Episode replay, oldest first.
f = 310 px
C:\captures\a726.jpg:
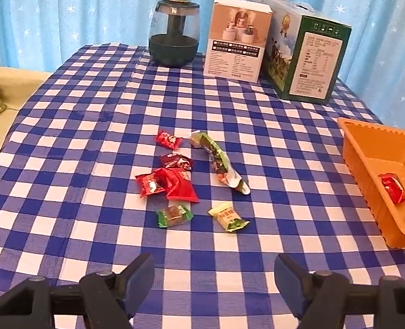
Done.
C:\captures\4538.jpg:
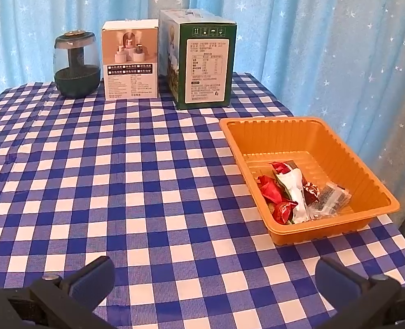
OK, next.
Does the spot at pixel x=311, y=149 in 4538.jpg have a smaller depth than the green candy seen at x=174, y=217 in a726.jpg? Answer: No.
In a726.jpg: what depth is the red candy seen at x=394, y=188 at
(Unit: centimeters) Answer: 43.9 centimetres.
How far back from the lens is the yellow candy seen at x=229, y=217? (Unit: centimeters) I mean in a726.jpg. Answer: 37.1 centimetres.
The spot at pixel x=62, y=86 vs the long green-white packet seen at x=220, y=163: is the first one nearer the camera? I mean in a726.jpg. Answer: No.
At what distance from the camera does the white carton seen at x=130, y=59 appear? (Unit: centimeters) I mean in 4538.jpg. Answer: 69.1 centimetres.
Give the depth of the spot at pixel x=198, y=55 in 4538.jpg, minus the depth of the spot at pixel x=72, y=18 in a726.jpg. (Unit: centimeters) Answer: -36.4 centimetres.
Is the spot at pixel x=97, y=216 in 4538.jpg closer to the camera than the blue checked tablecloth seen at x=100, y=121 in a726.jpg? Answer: Yes.
